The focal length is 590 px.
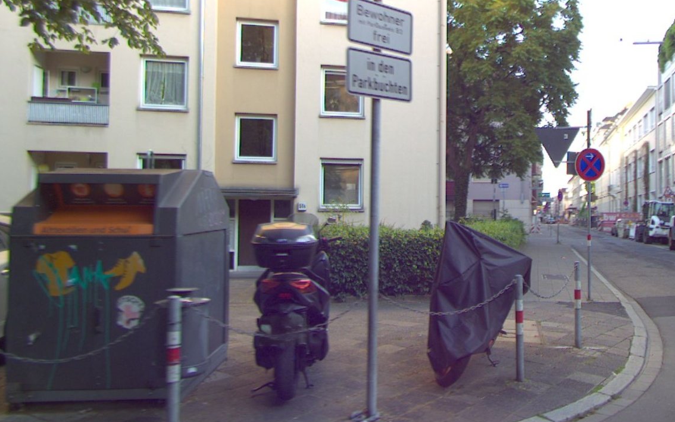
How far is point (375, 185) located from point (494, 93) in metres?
8.61

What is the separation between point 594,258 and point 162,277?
1756 cm

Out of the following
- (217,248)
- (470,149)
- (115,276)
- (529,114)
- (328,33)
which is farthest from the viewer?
(470,149)

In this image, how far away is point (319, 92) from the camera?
18.3 metres

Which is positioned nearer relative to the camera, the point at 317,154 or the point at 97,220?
the point at 97,220

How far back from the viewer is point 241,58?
71.5 feet

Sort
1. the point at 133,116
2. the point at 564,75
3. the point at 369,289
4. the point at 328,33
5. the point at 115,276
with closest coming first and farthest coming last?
1. the point at 328,33
2. the point at 115,276
3. the point at 369,289
4. the point at 133,116
5. the point at 564,75

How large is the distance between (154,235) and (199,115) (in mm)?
13864

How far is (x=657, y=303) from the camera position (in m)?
9.35

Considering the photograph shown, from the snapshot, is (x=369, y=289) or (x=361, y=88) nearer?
(x=361, y=88)

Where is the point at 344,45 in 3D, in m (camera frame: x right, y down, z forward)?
(0.06, -1.11, 4.09)

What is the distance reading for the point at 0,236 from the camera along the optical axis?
471cm

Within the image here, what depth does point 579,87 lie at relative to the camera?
29.1 m

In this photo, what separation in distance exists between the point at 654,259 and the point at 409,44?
53.6 ft

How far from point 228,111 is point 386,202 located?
5.44 metres

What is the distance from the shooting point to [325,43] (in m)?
4.12

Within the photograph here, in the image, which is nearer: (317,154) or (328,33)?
(328,33)

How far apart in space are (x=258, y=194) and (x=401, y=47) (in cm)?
1434

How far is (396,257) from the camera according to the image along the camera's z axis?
1000 centimetres

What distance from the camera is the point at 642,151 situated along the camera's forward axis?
5453 cm

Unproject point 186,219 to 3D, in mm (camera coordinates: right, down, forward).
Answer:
(-1211, 57, 5081)

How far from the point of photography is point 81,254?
4.70 m

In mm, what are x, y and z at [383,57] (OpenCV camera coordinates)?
(340, -1087, 4302)
